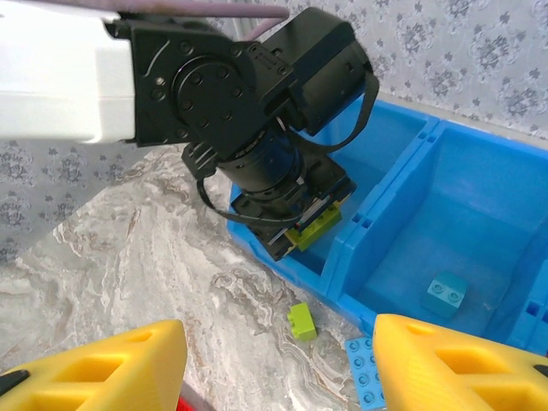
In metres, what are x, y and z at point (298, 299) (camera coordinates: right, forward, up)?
(0.028, 0.403, -0.113)

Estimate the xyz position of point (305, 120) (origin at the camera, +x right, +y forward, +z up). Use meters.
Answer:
(0.021, 0.229, 0.059)

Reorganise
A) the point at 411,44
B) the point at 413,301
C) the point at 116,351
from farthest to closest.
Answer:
1. the point at 411,44
2. the point at 413,301
3. the point at 116,351

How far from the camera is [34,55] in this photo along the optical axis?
129mm

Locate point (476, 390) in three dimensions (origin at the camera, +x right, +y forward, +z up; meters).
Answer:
(0.034, 0.057, -0.031)

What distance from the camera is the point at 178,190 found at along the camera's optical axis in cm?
55.5

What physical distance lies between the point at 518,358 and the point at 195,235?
458 millimetres

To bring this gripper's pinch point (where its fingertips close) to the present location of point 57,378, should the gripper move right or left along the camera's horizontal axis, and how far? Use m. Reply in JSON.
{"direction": "left", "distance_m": 0.042}

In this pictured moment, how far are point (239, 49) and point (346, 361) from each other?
0.32 metres

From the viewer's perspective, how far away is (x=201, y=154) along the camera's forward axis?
225 millimetres

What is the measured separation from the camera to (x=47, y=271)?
50.1 centimetres

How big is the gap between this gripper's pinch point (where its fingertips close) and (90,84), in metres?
0.13

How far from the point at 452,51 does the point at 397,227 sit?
0.30 meters

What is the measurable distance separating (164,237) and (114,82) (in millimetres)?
380

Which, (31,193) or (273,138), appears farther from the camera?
(31,193)

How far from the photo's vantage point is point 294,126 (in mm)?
237

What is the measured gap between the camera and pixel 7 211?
544mm

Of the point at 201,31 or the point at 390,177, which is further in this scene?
the point at 390,177

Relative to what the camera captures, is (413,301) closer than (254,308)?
Yes

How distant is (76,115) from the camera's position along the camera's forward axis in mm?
147

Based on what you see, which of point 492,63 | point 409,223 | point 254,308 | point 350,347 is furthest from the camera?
point 492,63

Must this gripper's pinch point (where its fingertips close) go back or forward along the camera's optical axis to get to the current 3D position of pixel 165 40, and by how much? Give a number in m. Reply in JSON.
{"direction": "forward", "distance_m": 0.053}

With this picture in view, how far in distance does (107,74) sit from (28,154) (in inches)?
19.96

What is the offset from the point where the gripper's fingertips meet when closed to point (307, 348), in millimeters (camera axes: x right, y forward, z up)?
(35, 274, -122)

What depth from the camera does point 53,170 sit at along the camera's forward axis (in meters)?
0.57

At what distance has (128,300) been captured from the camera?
0.45 metres

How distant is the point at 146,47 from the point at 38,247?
1.729ft
